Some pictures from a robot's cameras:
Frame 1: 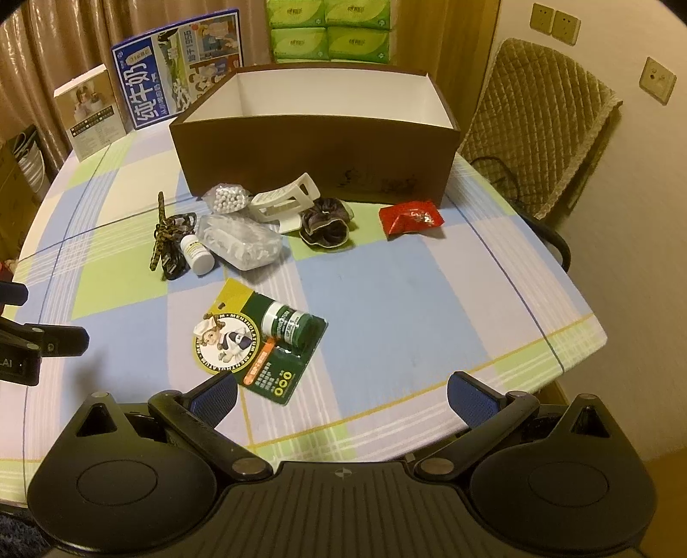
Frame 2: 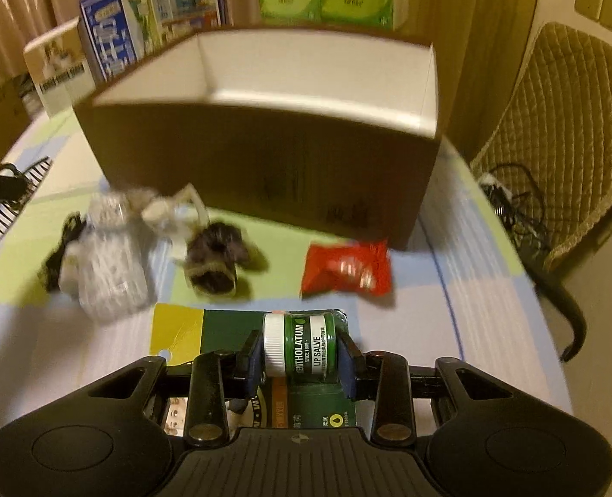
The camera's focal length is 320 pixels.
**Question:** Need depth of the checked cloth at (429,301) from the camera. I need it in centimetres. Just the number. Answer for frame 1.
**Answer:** 31.4

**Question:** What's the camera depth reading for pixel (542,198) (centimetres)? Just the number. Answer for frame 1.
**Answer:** 71.5

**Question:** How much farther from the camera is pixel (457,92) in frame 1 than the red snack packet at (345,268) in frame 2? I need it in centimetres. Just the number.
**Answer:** 64.3

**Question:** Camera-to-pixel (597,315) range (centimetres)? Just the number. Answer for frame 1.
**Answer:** 72.8

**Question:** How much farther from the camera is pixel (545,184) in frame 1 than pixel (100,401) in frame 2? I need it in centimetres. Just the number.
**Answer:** 63.6

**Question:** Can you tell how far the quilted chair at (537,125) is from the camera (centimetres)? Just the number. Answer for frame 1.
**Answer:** 65.9

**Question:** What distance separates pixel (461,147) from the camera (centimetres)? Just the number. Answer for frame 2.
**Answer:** 89.6

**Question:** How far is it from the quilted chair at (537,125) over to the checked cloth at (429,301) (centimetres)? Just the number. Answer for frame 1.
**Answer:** 72.8

